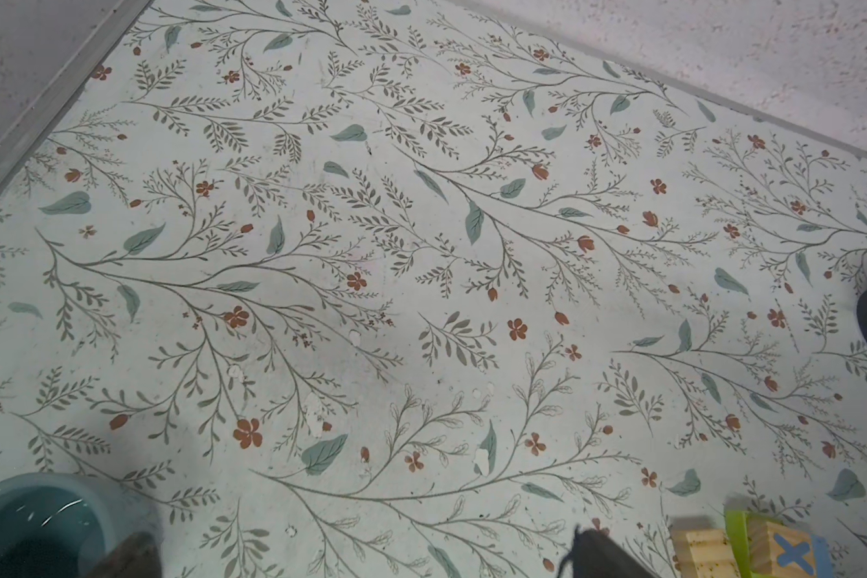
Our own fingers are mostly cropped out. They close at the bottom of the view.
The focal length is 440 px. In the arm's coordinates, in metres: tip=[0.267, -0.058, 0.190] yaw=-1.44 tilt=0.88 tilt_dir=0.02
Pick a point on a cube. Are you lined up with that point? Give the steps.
Cube: at (780, 547)
Going straight down, the gripper lands at: (328, 528)
Offset right in the image ≈ 0.282 m
Offset up in the image ≈ -0.014 m
Image right, in the arm's axes = (cos(yaw), sin(yaw)) = (cos(-1.44), sin(-1.44)) = (0.130, -0.991)
Image up, in the arm's axes = (-sin(yaw), cos(yaw)) = (0.991, 0.130)
Move = offset right · image right + offset up · image up = 0.282 · (0.130, -0.991) + (-0.014) · (0.991, 0.130) = (0.023, -0.281) m
Target = tip + move = (0.267, -0.058) + (0.023, -0.281) = (0.290, -0.339) m
Length of the move = √(0.023² + (-0.281)²) = 0.282 m
Lined up (within 0.02 m)? 0.282 ≥ 0.02, so no
